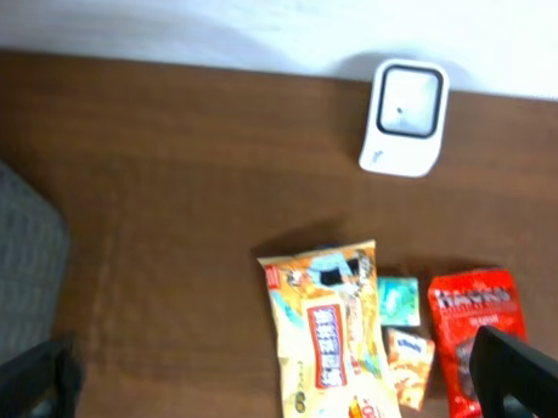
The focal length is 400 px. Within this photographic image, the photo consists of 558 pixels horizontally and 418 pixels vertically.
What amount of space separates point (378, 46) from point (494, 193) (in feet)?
0.811

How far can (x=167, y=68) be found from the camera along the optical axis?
585mm

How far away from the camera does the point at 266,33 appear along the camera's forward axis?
1.687 ft

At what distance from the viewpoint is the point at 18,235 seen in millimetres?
384

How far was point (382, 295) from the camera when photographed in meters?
0.457

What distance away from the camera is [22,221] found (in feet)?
1.281

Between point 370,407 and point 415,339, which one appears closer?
point 370,407

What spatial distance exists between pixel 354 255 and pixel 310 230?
0.272 feet

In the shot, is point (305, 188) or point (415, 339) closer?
point (415, 339)

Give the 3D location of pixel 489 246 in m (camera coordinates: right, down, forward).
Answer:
(0.269, 0.047, 0.500)

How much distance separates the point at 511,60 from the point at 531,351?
0.536 metres

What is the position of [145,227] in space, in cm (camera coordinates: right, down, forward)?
(-17.3, 2.4, 51.0)

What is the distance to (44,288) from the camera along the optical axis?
0.446 metres

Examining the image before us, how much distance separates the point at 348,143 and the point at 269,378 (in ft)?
1.045

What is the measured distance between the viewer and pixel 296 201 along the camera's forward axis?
1.707 feet

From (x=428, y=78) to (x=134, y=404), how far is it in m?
0.514

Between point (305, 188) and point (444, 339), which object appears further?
point (305, 188)

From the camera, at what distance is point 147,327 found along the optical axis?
1.551 feet

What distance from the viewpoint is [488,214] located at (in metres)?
0.513

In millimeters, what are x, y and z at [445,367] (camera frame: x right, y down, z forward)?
(188, 179, 440)

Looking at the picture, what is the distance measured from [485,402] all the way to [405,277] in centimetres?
40.0

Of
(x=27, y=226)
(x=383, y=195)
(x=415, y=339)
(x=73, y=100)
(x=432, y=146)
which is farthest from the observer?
(x=73, y=100)

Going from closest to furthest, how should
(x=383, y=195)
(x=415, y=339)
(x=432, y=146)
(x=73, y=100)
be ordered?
(x=415, y=339)
(x=432, y=146)
(x=383, y=195)
(x=73, y=100)
